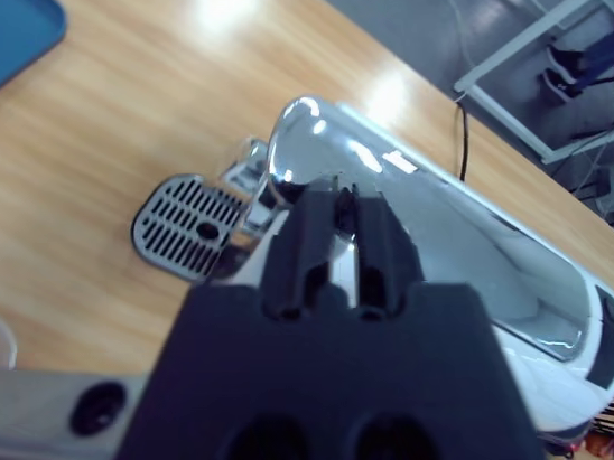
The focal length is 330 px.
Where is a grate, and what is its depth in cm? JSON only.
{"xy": [183, 225], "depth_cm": 27.6}
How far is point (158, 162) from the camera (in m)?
0.294
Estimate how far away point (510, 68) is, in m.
2.106
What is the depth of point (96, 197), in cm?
26.6
